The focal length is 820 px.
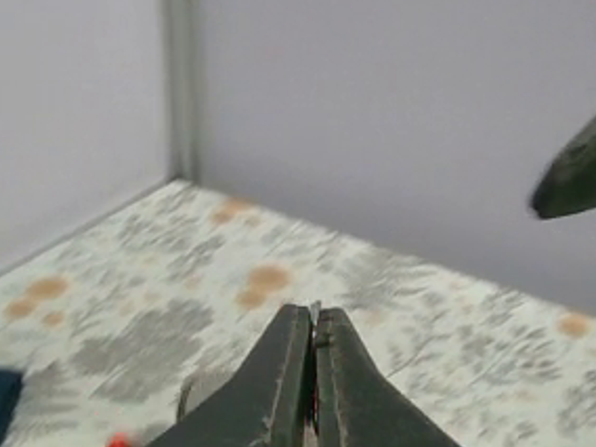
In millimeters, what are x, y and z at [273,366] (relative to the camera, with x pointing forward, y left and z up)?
(113, 3, -20)

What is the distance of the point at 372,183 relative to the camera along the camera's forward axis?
93.1cm

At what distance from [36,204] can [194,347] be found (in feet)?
0.90

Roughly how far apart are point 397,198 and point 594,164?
2.511 ft

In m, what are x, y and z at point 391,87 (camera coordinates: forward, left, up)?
(0.866, -0.100, 0.145)

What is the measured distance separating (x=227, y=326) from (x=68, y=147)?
0.964 feet

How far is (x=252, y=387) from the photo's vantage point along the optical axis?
0.10 meters

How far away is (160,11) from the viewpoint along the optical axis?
964mm

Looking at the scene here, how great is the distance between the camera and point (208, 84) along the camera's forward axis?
39.49 inches

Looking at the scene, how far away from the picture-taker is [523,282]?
874 millimetres

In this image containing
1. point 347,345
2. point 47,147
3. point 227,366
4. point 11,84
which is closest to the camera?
point 347,345

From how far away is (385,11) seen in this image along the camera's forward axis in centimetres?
83.7

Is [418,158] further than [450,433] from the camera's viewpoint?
Yes

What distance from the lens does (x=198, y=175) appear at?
42.10 inches

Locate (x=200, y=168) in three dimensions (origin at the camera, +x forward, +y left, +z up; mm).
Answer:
(1069, 126, 71)

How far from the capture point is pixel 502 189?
842 millimetres

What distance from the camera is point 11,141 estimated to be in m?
0.83

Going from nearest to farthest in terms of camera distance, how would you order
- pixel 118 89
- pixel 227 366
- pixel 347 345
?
pixel 347 345 < pixel 227 366 < pixel 118 89

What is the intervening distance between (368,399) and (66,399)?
0.62 m

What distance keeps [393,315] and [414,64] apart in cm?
26.2

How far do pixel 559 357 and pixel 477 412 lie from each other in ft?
0.37

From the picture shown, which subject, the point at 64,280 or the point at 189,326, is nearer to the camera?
the point at 189,326

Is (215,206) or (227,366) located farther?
(215,206)
